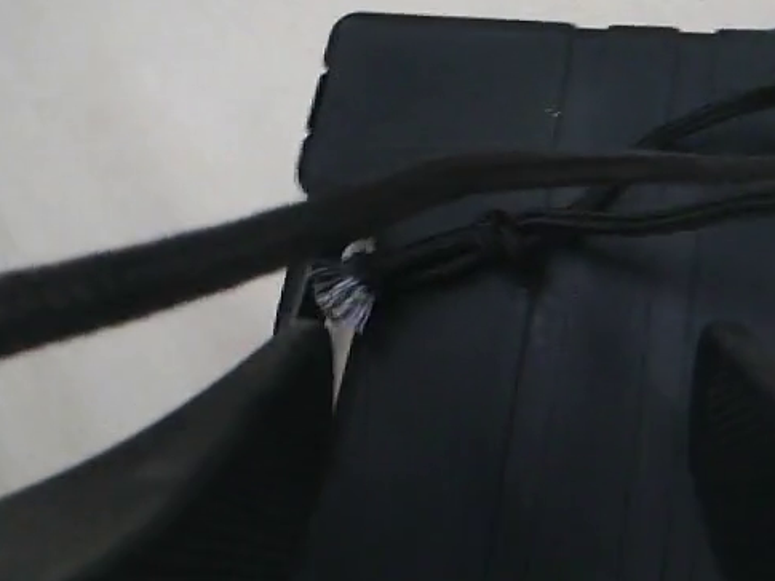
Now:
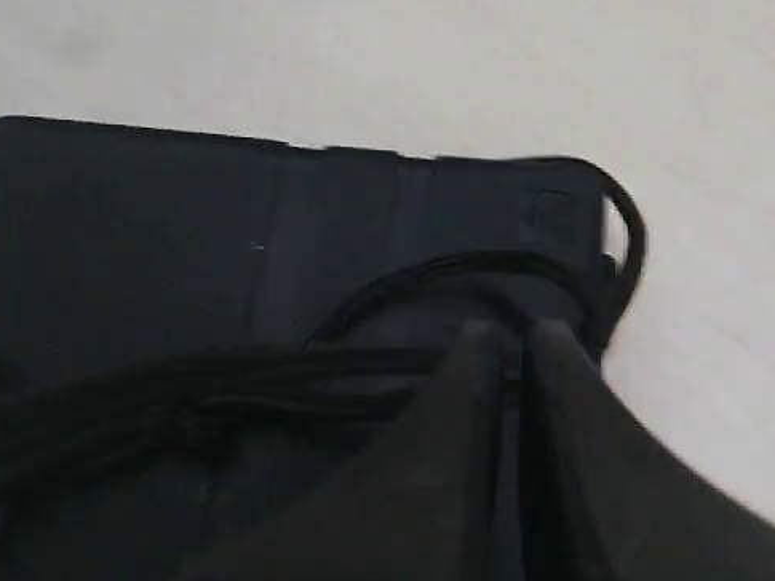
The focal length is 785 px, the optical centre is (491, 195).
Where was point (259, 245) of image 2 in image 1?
[551, 112]
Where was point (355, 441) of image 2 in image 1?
[637, 280]
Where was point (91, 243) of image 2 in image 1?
[419, 111]
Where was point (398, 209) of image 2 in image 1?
[678, 78]
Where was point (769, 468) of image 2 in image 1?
out of view
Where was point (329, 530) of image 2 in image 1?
on the gripper
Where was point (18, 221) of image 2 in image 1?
[365, 94]
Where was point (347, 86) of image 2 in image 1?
out of view
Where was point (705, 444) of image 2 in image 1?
out of view
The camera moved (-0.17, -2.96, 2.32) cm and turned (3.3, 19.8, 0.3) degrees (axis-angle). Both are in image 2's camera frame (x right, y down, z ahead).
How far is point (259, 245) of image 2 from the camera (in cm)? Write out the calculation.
In image 1: (551, 112)
Lens distortion: small
With the camera's turn undone = (551, 112) rotated by (-3.3, -19.8, -0.3) degrees = (274, 156)
Disparity in y = 156 - 245 = -89 px
Pixels from centre = 156 - 195 = -39 px
Depth = (focal length * move down - pixels from centre * move ahead) / disparity = (785 * (-2.96) - (-39) * 2.32) / (-89) = (-2323.6 - (-90.48)) / (-89) = -2233.12 / (-89) = 25.1 cm
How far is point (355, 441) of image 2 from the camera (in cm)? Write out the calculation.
In image 1: (637, 280)
Lens distortion: small
With the camera's turn undone = (637, 280) rotated by (-3.3, -19.8, -0.3) degrees = (364, 326)
Disparity in y = 326 - 441 = -115 px
Pixels from centre = 326 - 195 = 131 px
Depth = (focal length * move down - pixels from centre * move ahead) / disparity = (785 * (-2.96) - 131 * 2.32) / (-115) = (-2323.6 - 303.92) / (-115) = -2627.52 / (-115) = 22.8 cm
